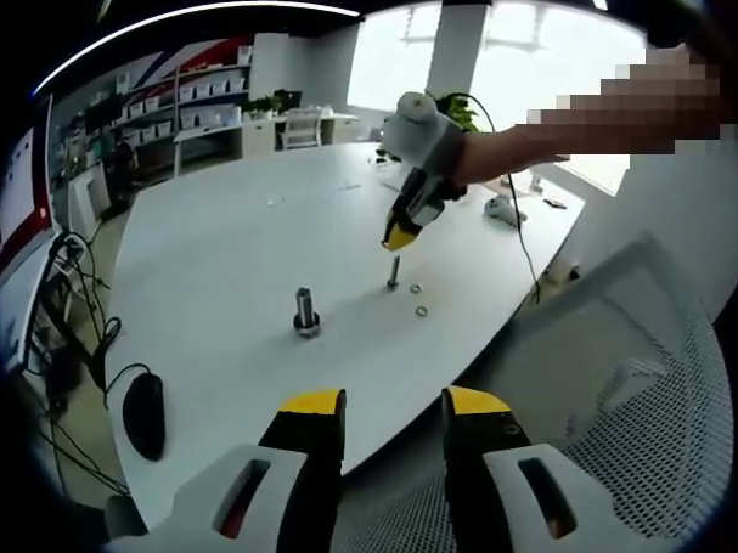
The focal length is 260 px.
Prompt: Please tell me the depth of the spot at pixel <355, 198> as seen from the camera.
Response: approximately 69.8 centimeters

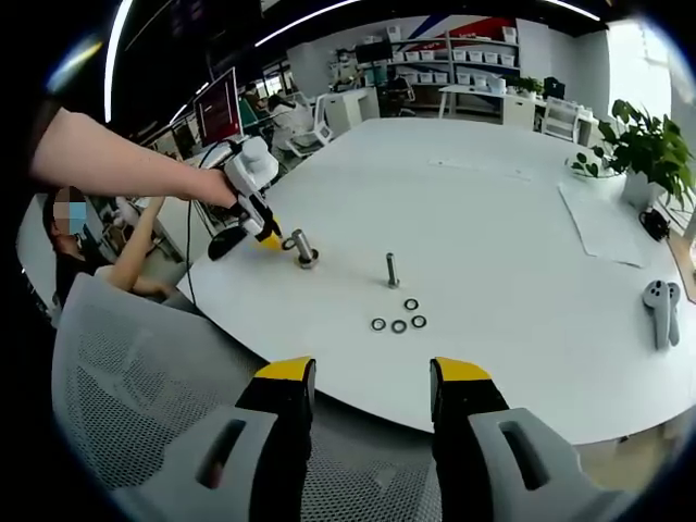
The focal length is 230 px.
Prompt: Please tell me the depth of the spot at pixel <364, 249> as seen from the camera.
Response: approximately 38.4 centimeters

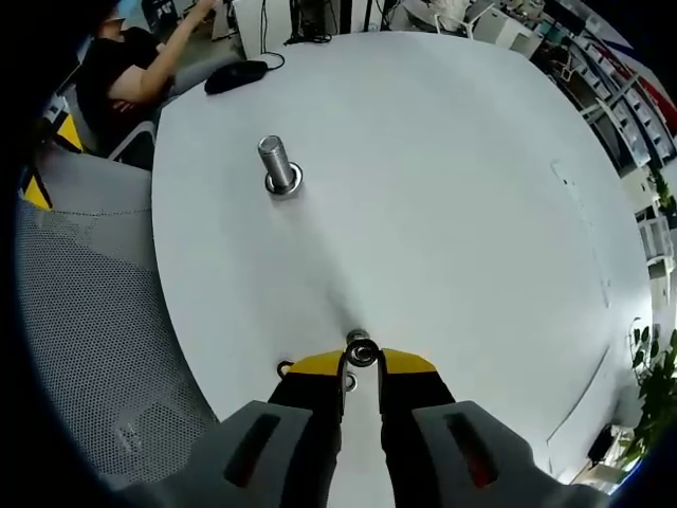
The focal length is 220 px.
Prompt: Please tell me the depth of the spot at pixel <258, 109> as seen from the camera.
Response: approximately 23.8 centimeters

